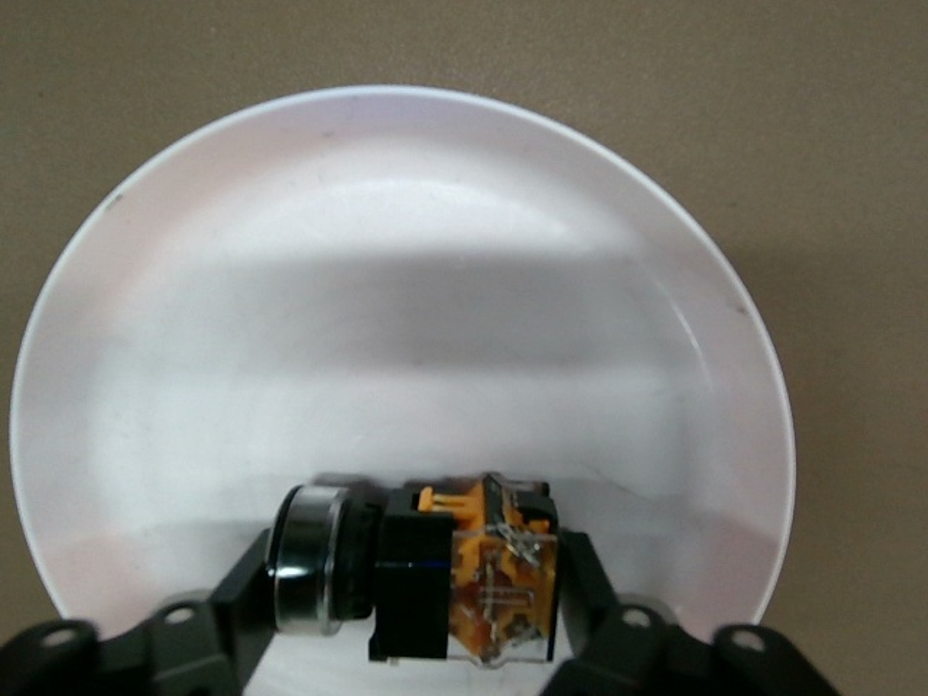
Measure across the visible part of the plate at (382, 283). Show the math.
True size ~ 16.9 cm
Edge pixels: (19, 359), (776, 363)
Size in pixels = sqrt((776 - 19)**2 + (363 - 359)**2) = 757 px
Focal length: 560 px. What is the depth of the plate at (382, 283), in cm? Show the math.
Distance from the camera = focal length * true size / size in pixels = 560 * 16.9 / 757 = 12.5 cm
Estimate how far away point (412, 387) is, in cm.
14.4
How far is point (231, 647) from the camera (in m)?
0.12
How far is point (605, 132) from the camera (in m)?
0.13
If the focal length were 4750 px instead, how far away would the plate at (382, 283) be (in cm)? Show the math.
Distance from the camera = focal length * true size / size in pixels = 4750 * 16.9 / 757 = 106.0 cm
